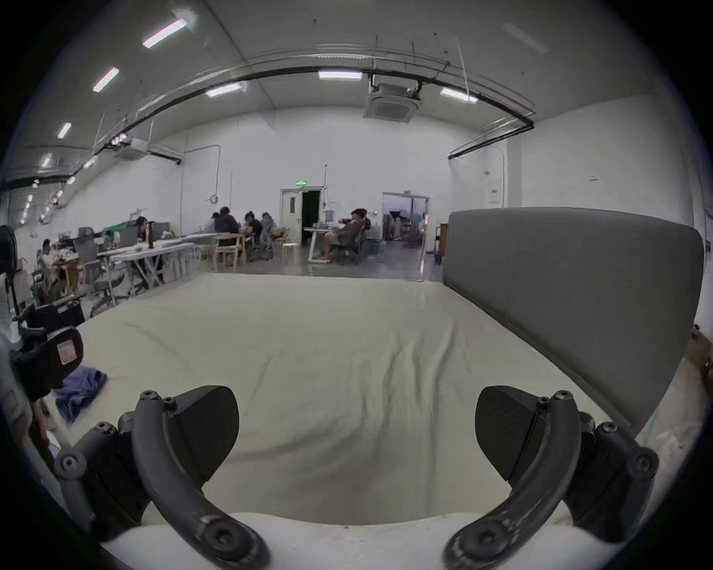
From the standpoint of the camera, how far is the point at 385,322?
793 mm

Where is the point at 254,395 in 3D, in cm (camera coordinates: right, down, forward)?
(-22.3, 24.1, 38.8)

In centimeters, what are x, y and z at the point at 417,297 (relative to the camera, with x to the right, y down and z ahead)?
(32.7, 6.8, 109.5)

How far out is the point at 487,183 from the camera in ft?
21.973

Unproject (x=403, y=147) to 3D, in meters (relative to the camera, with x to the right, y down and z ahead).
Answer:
(1.645, -4.849, 6.311)

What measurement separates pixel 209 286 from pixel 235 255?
305.2cm

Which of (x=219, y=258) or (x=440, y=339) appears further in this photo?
(x=219, y=258)

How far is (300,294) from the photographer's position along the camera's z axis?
3.455 ft

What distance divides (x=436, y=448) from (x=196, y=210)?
9.205 m

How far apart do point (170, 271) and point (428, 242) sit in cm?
750.0

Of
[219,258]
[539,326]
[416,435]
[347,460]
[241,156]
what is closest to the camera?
[347,460]

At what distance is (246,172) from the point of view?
20.151 feet

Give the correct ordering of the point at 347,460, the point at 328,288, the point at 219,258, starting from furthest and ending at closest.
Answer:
the point at 219,258 → the point at 328,288 → the point at 347,460

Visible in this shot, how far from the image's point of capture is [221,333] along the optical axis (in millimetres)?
613

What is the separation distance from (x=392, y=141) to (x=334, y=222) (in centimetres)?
361.7

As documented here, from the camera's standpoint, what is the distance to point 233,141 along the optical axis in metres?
5.718

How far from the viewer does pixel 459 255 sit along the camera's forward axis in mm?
1203

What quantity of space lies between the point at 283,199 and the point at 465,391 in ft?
24.650

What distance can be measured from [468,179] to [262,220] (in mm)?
7322

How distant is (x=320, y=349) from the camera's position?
0.595 metres

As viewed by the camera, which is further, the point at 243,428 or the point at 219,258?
the point at 219,258

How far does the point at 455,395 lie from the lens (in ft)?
1.355

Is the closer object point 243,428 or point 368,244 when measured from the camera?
point 243,428
